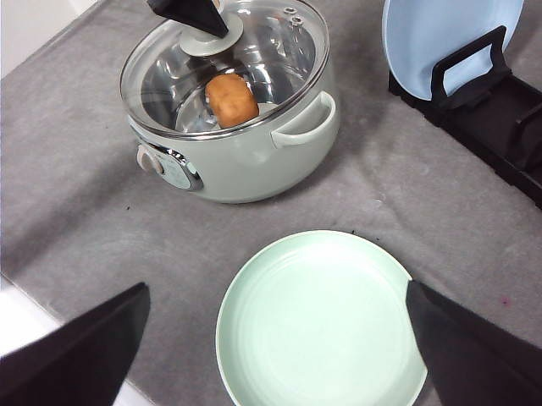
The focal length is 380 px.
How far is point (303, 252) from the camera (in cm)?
41.4
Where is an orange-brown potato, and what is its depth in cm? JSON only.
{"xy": [233, 98], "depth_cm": 44.5}
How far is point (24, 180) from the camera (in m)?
0.58
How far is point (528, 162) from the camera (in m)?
0.40
